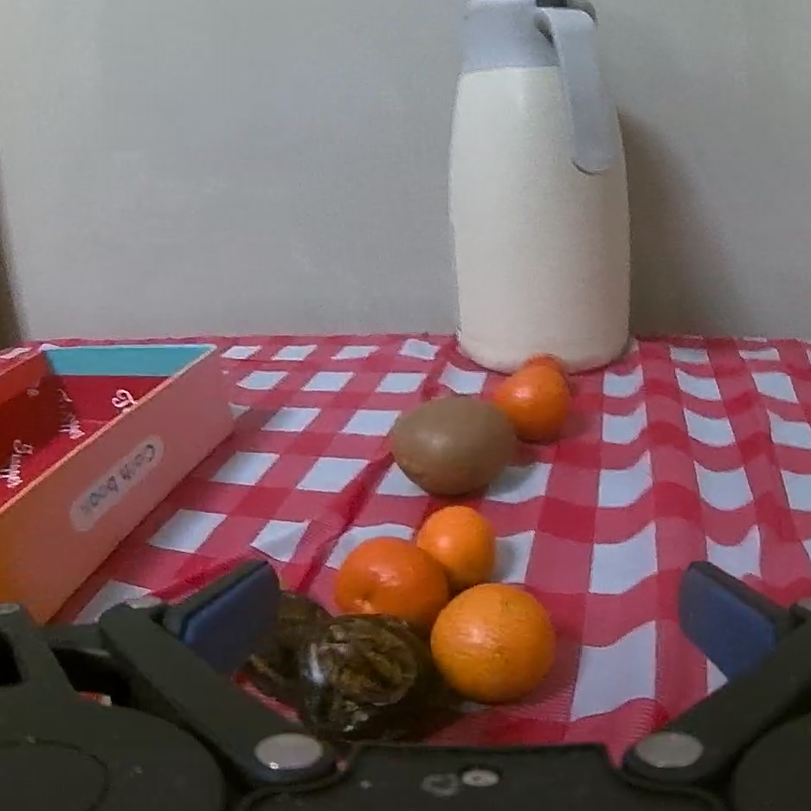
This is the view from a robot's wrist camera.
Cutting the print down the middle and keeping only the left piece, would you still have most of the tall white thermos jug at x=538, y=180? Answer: No
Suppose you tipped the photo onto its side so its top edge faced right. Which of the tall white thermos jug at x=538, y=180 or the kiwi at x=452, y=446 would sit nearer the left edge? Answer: The kiwi
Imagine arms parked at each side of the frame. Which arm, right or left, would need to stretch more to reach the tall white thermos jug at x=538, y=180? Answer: Left
